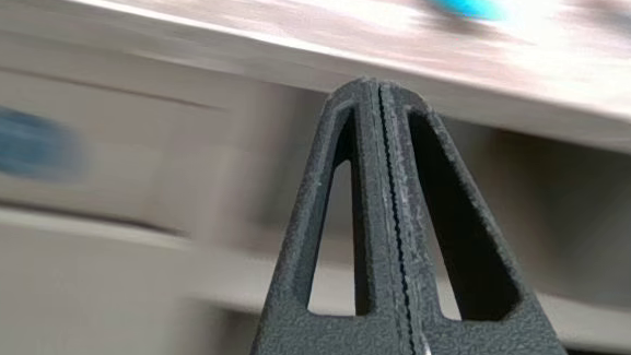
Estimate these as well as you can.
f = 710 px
closer one (the point at 577,200, the point at 61,31):
point at 61,31
farther one between the point at 371,46 and the point at 548,224:
point at 548,224
3D distance between the point at 128,4 and the point at 621,199 (mm):
637
measured distance the point at 371,46 to the point at 61,31 (mm):
211
camera depth of the point at 572,209 (mm):
932
the point at 128,4 z-depth (mm):
447
the point at 621,199 depth estimate (mm):
841
